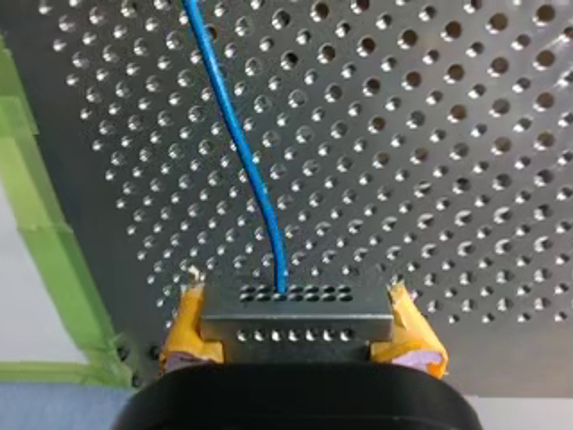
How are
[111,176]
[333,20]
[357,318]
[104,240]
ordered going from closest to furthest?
1. [357,318]
2. [333,20]
3. [111,176]
4. [104,240]

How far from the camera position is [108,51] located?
1.003 ft

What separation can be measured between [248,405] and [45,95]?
30.4 cm

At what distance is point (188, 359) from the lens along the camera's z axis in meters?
0.11

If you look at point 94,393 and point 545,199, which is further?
point 94,393

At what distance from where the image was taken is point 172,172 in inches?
13.13

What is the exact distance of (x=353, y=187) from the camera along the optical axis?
1.017 feet

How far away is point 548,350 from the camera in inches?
13.09

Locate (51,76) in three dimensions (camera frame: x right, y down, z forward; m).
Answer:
(-0.139, -0.082, 0.321)

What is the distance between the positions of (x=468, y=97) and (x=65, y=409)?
441 mm

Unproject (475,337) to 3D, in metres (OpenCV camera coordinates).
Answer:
(0.120, 0.078, 0.341)

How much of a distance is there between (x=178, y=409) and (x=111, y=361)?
387mm

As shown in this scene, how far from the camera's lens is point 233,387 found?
0.08m

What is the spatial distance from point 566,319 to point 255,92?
8.87 inches

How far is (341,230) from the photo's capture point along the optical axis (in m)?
0.33

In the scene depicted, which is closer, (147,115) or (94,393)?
(147,115)

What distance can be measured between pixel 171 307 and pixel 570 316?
26.1 centimetres

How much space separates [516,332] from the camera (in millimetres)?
332

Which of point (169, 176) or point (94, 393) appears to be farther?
point (94, 393)

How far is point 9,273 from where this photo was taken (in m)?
0.42

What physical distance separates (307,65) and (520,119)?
0.363ft

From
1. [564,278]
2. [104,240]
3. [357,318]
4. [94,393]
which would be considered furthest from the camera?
[94,393]

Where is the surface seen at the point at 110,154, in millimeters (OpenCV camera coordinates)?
(-110, -37, 338)
